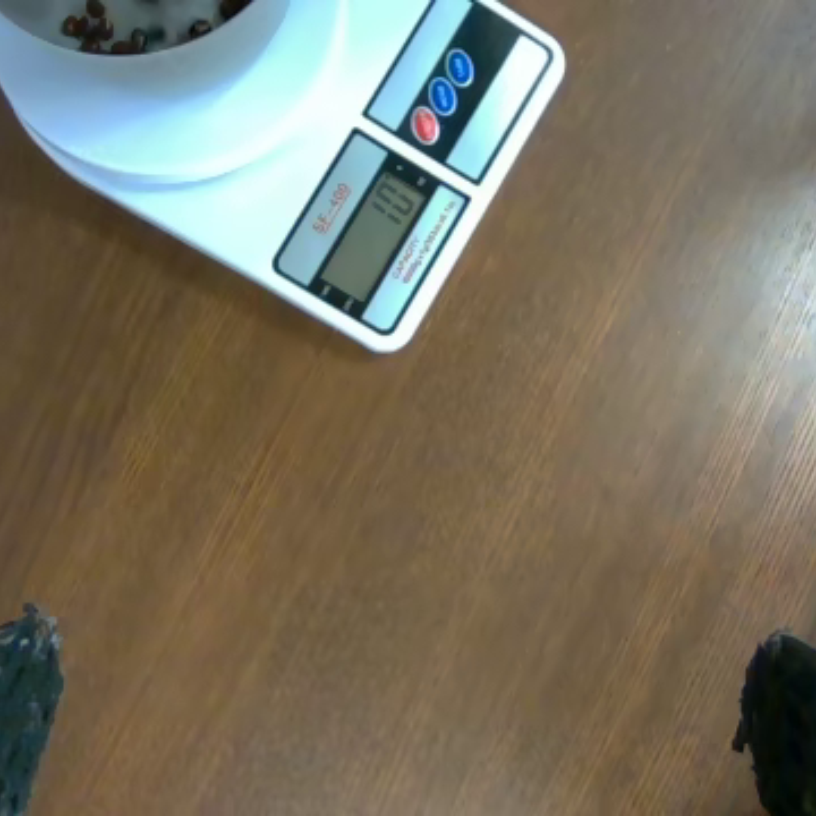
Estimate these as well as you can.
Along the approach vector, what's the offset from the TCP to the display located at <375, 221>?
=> ~23.1 cm.
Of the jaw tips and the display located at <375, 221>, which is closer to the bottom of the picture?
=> The jaw tips.
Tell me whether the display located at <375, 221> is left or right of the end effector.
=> Left.
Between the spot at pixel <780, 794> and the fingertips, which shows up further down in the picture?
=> The spot at pixel <780, 794>.
